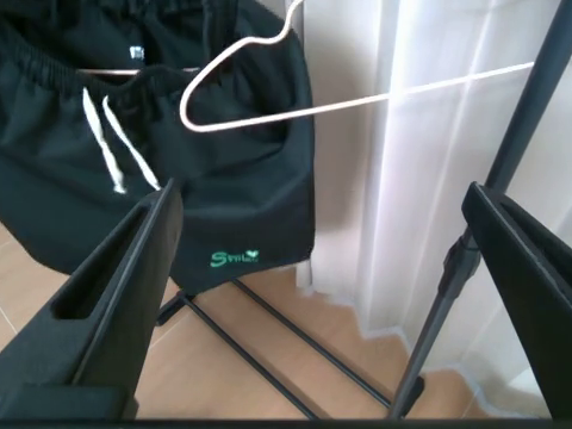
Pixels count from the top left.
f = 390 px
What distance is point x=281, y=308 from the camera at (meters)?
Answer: 1.39 m.
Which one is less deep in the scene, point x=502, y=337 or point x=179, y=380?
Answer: Point x=502, y=337.
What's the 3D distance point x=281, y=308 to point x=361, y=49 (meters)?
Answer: 0.94 m.
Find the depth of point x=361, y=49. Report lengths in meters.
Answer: 0.75 m.
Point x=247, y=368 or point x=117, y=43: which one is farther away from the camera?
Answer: Point x=247, y=368.
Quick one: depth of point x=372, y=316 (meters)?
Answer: 1.24 m.
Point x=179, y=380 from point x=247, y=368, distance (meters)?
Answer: 0.22 m.
